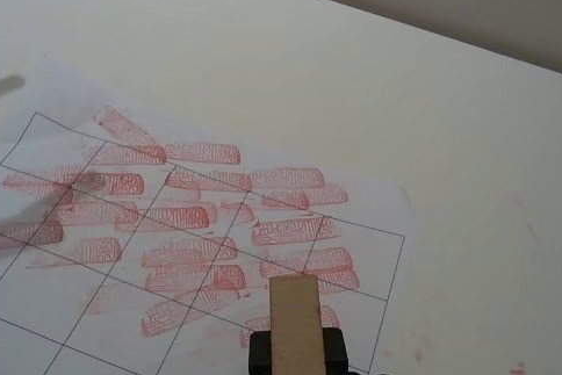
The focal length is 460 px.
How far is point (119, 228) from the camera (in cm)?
21.8
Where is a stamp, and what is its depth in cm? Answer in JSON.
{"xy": [209, 152], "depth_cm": 24.2}
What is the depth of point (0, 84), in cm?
25.2
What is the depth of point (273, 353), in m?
0.153
